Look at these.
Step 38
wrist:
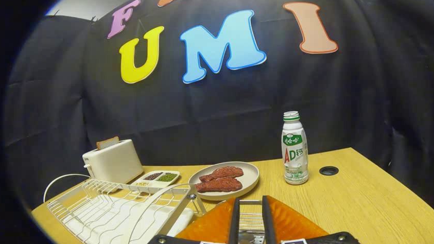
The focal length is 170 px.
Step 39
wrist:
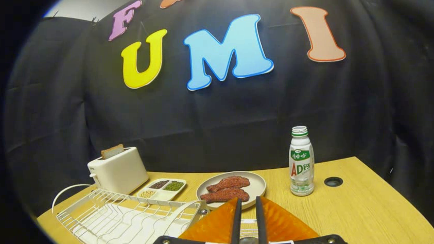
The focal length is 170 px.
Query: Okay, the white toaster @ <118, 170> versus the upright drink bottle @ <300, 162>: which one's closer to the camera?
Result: the upright drink bottle
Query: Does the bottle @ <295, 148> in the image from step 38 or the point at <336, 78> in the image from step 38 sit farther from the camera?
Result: the point at <336, 78> in the image from step 38
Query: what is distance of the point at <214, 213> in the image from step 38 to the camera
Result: roughly 10.9 cm
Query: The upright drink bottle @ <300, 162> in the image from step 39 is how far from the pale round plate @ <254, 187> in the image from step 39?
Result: roughly 17.3 cm
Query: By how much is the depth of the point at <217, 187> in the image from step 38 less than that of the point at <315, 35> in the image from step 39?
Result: 6.8 cm
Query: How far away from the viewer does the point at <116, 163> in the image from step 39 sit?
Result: roughly 49.0 cm
